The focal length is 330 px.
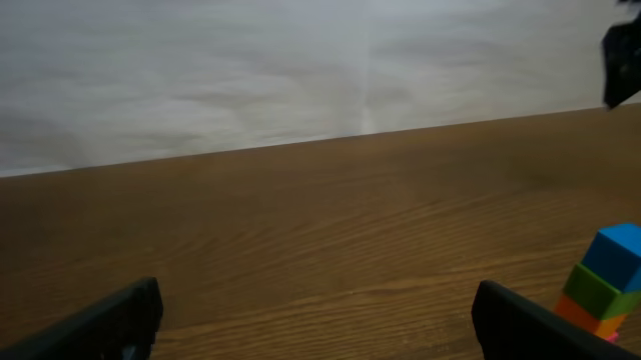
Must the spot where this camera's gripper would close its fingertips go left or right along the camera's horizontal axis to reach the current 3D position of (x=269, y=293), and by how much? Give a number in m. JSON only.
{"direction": "left", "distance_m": 0.044}

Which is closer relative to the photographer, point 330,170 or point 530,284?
point 530,284

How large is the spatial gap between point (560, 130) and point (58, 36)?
0.917 m

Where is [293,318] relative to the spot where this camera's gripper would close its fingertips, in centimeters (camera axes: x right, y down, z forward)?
(-1.8, 9.2, 20.2)

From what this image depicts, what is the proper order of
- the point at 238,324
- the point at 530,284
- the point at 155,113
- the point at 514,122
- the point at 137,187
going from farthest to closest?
the point at 514,122
the point at 155,113
the point at 137,187
the point at 530,284
the point at 238,324

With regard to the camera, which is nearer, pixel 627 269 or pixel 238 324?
pixel 627 269

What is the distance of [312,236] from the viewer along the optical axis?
1.308 ft

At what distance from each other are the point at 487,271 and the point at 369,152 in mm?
309

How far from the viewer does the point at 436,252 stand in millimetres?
367

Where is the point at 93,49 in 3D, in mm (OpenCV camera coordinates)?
(-337, -202, 493)

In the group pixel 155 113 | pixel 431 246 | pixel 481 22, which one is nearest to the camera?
pixel 431 246

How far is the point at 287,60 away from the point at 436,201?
34.7 cm

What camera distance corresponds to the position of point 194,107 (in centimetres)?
57.6

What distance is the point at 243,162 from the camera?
0.581 meters

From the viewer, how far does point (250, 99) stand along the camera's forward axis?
0.593 meters

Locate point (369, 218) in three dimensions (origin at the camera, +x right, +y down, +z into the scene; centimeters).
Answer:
(7.3, 5.0, 42.6)

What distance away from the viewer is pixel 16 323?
0.302 metres

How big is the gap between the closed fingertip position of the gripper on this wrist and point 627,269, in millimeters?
216

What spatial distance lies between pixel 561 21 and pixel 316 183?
60.9cm

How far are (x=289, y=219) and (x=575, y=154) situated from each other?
52.4cm

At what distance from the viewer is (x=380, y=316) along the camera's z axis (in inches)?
11.72

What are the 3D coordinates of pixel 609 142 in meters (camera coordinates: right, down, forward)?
(0.560, -0.072, 0.608)

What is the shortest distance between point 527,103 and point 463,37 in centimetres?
24.7

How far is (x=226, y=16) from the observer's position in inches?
20.40

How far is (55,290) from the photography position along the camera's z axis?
0.335 m

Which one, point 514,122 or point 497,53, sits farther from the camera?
point 514,122

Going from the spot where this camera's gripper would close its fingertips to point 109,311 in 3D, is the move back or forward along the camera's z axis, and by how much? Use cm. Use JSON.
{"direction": "back", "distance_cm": 2.0}
